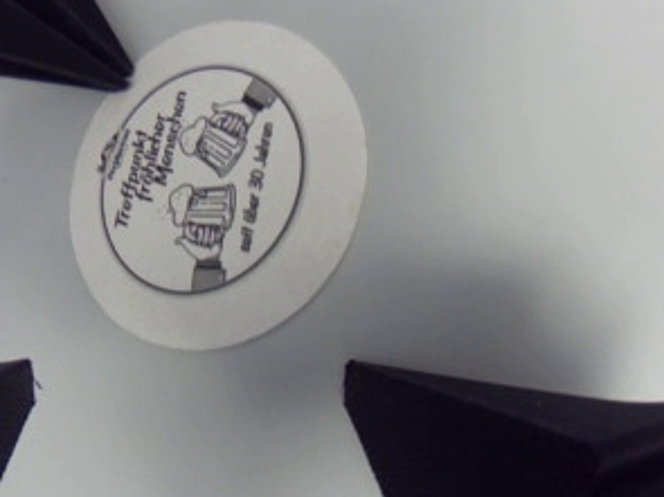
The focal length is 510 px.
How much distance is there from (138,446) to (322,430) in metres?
0.059

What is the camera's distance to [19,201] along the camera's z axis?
16.9cm

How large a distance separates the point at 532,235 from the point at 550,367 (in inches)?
1.21

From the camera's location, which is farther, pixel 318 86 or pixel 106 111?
pixel 106 111

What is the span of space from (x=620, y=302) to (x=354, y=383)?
66 millimetres

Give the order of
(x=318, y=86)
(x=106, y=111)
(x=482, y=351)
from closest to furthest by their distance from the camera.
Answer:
1. (x=482, y=351)
2. (x=318, y=86)
3. (x=106, y=111)

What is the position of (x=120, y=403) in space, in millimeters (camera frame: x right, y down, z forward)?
(-63, 48, 142)

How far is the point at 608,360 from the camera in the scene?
0.106 m

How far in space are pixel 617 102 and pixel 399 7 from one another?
6.5 centimetres

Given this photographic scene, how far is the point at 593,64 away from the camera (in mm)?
115

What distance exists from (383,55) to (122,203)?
0.092 metres

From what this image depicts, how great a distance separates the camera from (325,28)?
139 mm

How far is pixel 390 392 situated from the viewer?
95 mm

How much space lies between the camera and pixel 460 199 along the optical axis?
0.122 metres

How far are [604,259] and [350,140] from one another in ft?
0.234

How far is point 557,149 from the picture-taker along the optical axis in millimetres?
116

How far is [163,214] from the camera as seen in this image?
147 millimetres

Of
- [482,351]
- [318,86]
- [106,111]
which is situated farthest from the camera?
[106,111]

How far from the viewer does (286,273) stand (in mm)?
133

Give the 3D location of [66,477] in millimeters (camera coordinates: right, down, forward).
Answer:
(-86, 80, 145)

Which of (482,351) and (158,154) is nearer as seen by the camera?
(482,351)

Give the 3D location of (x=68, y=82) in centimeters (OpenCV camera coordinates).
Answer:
(-8.3, -5.5, 14.5)

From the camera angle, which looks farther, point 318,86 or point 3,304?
point 3,304
